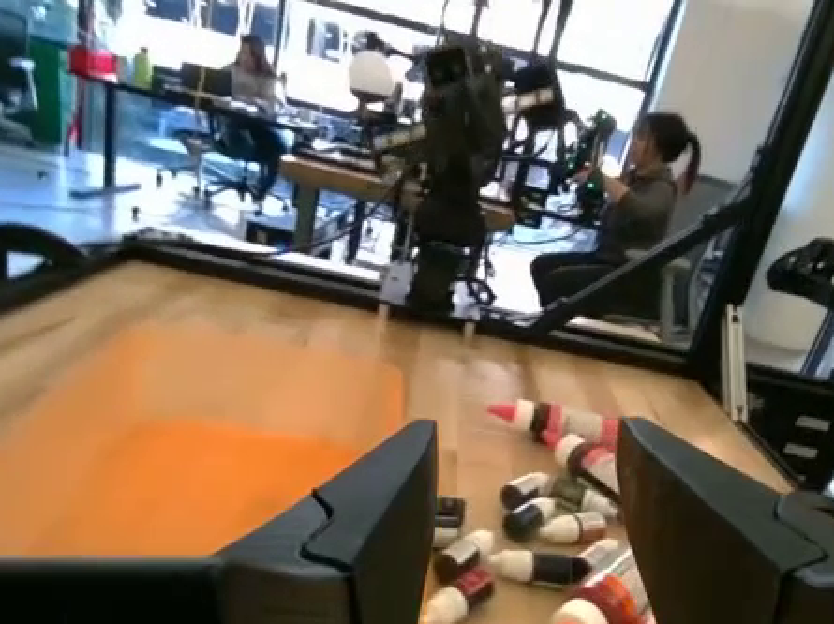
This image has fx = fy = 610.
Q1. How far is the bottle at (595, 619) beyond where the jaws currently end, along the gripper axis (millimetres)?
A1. Roughly 144 mm.

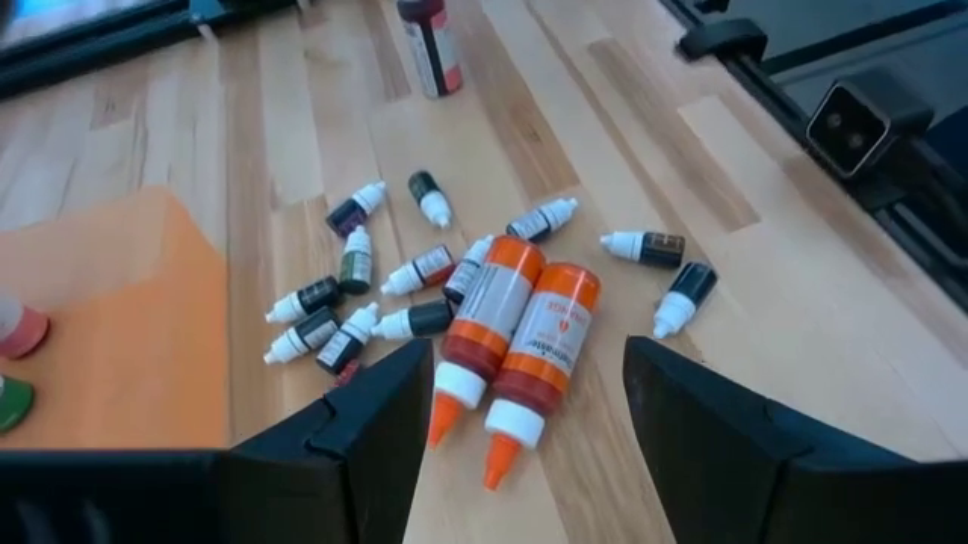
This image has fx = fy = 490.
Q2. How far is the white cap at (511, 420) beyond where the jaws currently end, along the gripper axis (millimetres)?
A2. Roughly 98 mm.

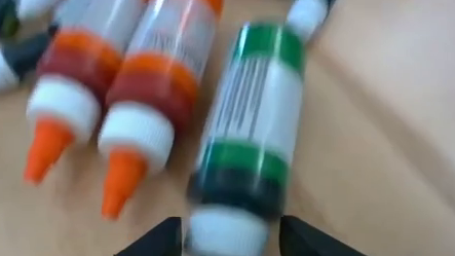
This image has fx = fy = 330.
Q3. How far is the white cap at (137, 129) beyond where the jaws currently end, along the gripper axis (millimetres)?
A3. Roughly 22 mm.

